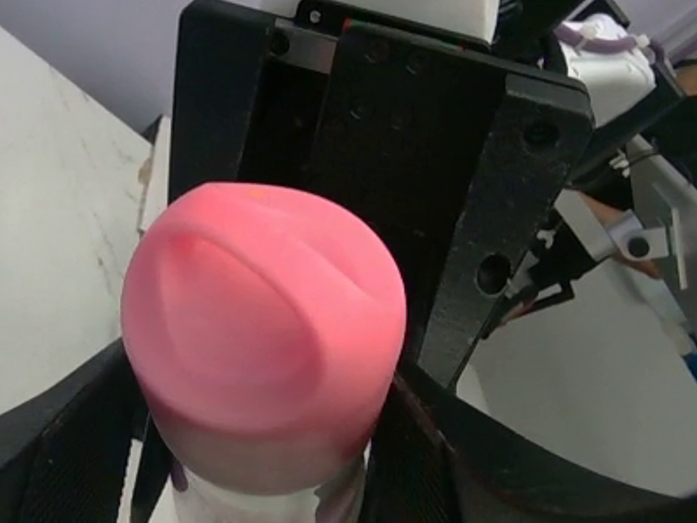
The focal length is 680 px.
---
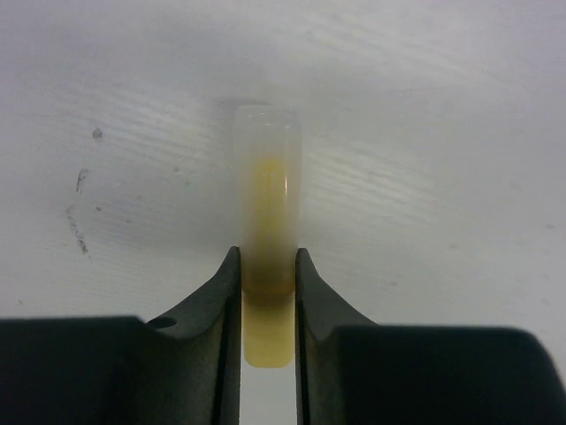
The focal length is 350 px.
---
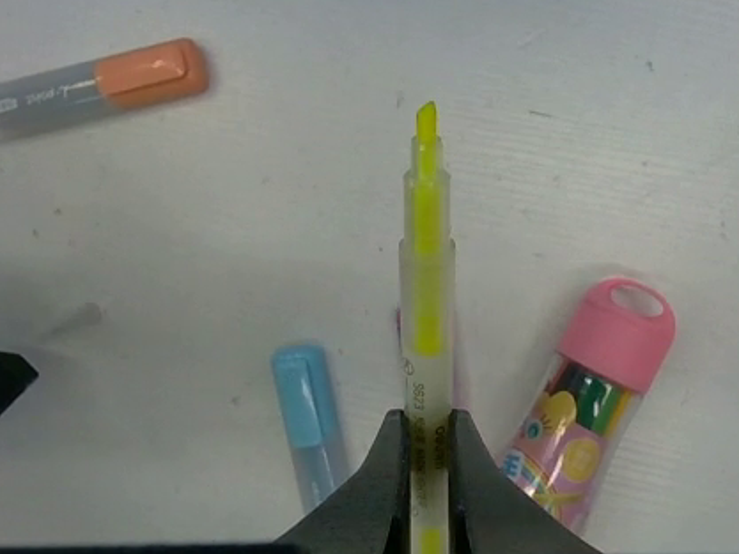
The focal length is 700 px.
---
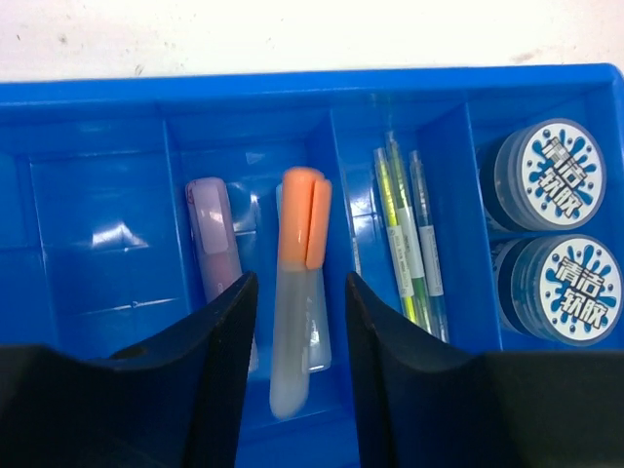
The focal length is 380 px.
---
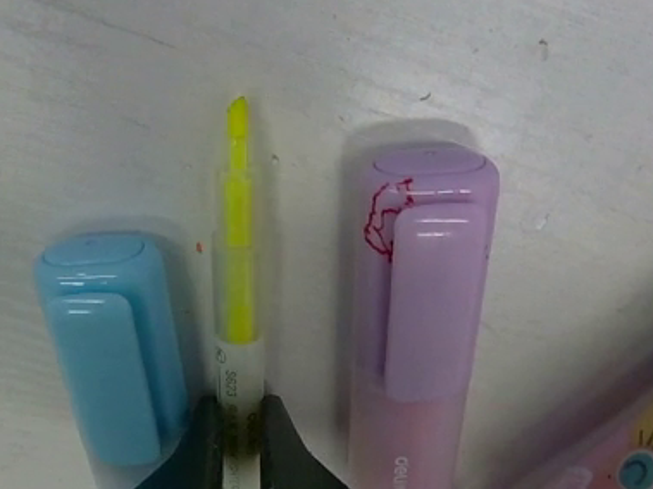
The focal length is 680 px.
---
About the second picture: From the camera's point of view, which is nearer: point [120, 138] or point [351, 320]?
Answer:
Point [351, 320].
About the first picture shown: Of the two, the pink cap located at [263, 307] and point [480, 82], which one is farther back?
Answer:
That would be point [480, 82].
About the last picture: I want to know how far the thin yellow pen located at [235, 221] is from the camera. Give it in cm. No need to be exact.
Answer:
Looks like 12 centimetres.
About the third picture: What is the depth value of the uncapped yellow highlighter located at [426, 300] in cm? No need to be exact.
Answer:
The depth is 13 centimetres.
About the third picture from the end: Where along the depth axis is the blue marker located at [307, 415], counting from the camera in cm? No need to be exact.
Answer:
Around 32 centimetres.
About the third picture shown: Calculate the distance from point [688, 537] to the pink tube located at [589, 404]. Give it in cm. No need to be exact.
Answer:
Roughly 10 centimetres in a straight line.
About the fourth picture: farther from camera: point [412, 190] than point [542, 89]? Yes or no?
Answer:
Yes.
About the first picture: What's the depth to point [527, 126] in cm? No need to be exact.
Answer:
16 centimetres.
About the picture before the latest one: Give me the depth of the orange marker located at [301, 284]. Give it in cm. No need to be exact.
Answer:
It's 20 centimetres away.
